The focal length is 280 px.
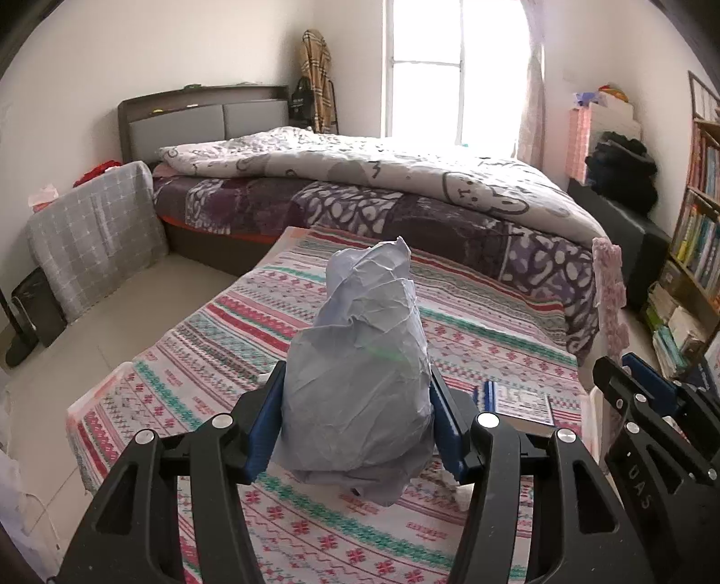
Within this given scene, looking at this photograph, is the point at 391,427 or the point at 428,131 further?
the point at 428,131

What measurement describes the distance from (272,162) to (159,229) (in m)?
0.73

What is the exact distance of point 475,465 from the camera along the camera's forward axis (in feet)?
0.19

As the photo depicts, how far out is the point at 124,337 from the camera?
2.329 feet

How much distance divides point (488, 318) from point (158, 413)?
50.1 centimetres

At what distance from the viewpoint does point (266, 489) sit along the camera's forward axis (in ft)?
0.69

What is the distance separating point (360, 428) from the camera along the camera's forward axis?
0.260 feet

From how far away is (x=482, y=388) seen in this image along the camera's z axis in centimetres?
30.3

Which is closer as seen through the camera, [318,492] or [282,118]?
[318,492]

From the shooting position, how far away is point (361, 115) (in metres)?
2.37

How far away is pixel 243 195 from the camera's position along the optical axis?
0.78 metres

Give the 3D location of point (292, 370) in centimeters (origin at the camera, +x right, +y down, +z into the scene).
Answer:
(-2.3, 2.7, 9.2)

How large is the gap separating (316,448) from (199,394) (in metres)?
0.29

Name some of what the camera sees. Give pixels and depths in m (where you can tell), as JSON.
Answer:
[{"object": "covered grey chest", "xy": [94, 234]}, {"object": "patterned tablecloth", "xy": [252, 334], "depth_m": 0.386}, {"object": "booklet", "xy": [520, 402], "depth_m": 0.265}, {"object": "crumpled grey-white paper ball", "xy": [361, 374], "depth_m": 0.085}]

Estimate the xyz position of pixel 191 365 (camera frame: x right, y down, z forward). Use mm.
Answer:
(-232, 101, 325)

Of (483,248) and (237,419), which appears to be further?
(483,248)

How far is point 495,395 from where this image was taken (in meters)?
0.27

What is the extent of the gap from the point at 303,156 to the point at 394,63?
7.217 ft
